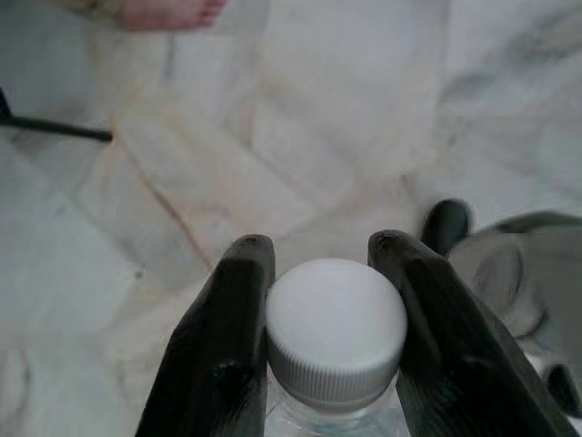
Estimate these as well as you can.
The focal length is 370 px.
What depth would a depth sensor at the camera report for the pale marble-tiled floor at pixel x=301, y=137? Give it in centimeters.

68.3cm

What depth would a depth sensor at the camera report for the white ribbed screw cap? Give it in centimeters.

6.8cm

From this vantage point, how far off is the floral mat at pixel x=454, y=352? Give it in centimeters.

I can't spot any floral mat.

